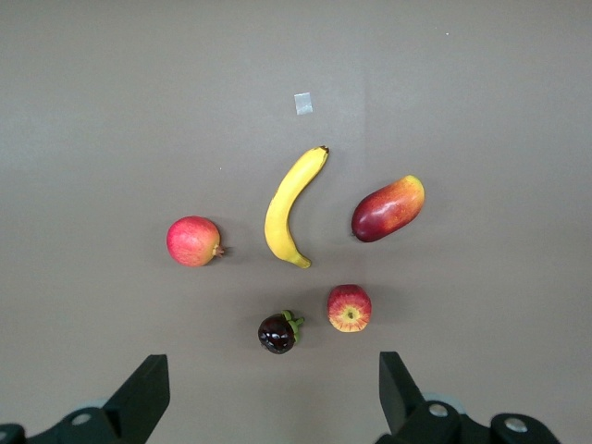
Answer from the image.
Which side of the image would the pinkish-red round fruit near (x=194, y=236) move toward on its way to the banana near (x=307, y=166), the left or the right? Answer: right
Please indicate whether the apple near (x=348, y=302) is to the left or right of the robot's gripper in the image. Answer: right
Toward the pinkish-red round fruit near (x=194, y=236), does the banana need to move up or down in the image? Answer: down
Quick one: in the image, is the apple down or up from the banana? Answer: down
